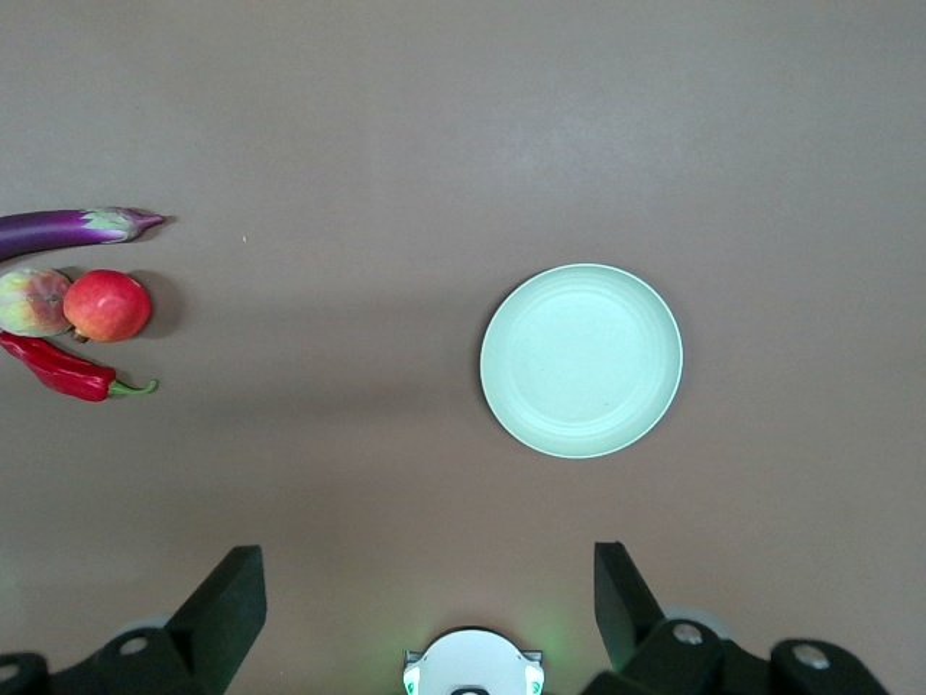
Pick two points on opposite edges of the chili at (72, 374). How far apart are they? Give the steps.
True span ~ 4.5 cm
Edge pixels: (66, 394), (79, 357)
Span in the image = sqrt((79 - 66)**2 + (394 - 357)**2) = 39 px
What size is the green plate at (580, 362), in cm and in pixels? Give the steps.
True span ~ 22.5 cm
Edge pixels: (510, 432), (652, 290)
Span in the image = sqrt((652 - 510)**2 + (432 - 290)**2) = 201 px
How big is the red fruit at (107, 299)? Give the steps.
True span ~ 7.6 cm
Edge pixels: (107, 270), (107, 340)
Span in the image = 340 - 270 = 70 px
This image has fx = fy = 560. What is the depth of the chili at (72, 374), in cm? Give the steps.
Depth = focal length * true span / span in the image = 560 * 4.5 / 39 = 64.6 cm
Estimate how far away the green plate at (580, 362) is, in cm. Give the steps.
Depth = focal length * true span / span in the image = 560 * 22.5 / 201 = 62.7 cm
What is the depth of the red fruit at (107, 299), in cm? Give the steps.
Depth = focal length * true span / span in the image = 560 * 7.6 / 70 = 60.8 cm
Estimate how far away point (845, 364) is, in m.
0.640
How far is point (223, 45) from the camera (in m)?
0.578
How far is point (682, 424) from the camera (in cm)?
66.4
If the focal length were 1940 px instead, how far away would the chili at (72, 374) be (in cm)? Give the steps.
Depth = focal length * true span / span in the image = 1940 * 4.5 / 39 = 223.8 cm
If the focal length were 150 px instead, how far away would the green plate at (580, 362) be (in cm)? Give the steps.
Depth = focal length * true span / span in the image = 150 * 22.5 / 201 = 16.8 cm
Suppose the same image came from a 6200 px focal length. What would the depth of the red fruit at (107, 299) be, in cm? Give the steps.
Depth = focal length * true span / span in the image = 6200 * 7.6 / 70 = 673.1 cm
